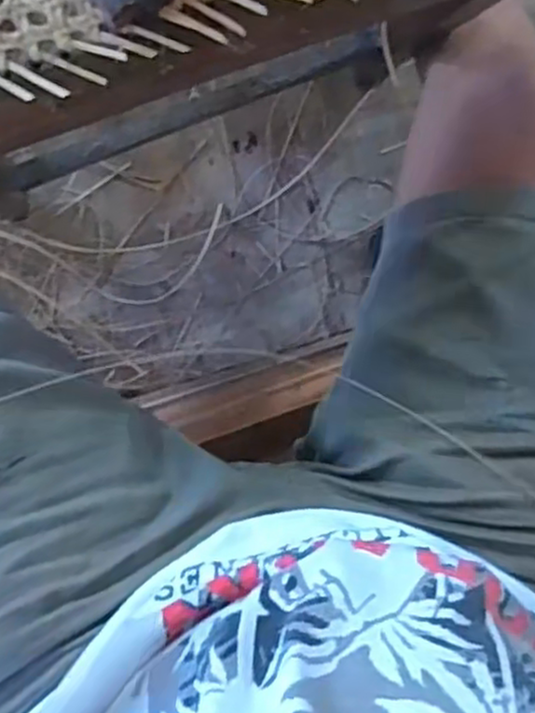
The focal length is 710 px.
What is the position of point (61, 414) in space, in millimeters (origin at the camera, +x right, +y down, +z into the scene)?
(-127, 34, 447)

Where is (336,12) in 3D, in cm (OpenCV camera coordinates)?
(3.5, -17.8, 35.0)

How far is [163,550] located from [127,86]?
258mm

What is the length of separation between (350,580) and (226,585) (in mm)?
69

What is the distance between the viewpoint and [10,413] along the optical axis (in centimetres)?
43.1

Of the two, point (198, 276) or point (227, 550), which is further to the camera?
point (198, 276)

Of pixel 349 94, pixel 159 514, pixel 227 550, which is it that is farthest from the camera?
pixel 349 94

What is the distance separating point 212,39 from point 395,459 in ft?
0.87

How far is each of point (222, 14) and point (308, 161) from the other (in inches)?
17.76

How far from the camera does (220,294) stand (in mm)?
801

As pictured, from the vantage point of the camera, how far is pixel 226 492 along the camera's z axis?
1.481 ft

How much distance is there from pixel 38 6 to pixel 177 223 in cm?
44.8

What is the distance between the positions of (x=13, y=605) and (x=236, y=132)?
0.54m

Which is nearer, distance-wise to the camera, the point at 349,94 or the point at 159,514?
the point at 159,514

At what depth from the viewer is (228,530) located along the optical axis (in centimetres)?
40.8

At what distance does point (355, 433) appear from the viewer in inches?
18.14

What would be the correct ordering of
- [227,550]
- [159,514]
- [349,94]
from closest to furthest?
1. [227,550]
2. [159,514]
3. [349,94]

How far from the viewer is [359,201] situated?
0.80m

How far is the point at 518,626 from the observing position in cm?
36.4

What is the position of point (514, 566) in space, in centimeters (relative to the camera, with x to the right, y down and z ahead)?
(14.4, 12.0, 42.7)

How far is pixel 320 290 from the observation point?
2.653 ft

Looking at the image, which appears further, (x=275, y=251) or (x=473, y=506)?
(x=275, y=251)

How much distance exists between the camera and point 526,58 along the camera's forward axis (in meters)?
0.49
